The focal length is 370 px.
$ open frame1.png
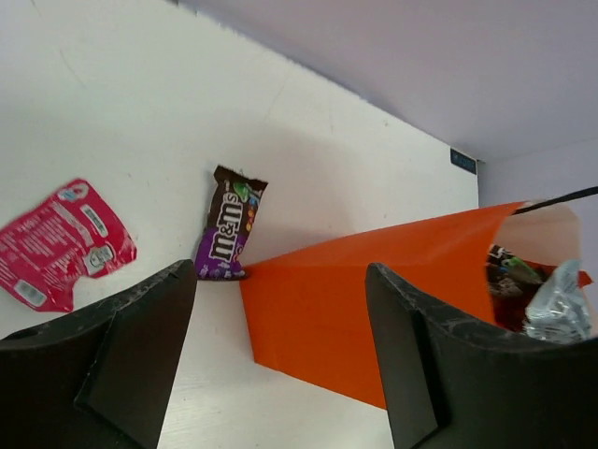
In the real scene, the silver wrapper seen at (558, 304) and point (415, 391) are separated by 25.6 centimetres, point to point.
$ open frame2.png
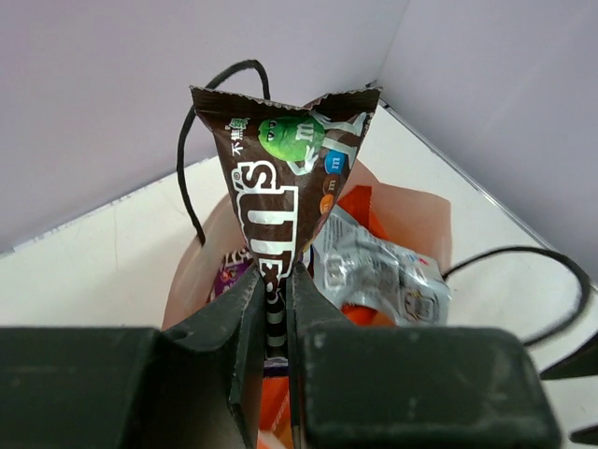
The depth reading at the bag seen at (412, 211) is 27.4 centimetres.
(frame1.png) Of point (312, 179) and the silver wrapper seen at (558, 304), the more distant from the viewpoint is point (312, 179).
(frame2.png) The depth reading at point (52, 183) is 45.3 centimetres.
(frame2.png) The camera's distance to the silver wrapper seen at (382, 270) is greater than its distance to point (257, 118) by 11.1 centimetres.
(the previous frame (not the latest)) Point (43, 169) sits 30.6 centimetres from the camera.
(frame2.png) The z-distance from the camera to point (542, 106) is 55.7 centimetres.
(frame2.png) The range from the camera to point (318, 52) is 59.3 centimetres.
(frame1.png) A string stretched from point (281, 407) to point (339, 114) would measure 40.2 centimetres.
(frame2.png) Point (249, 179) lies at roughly 11.8 centimetres from the camera.
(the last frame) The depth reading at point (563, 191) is 59.2 centimetres.
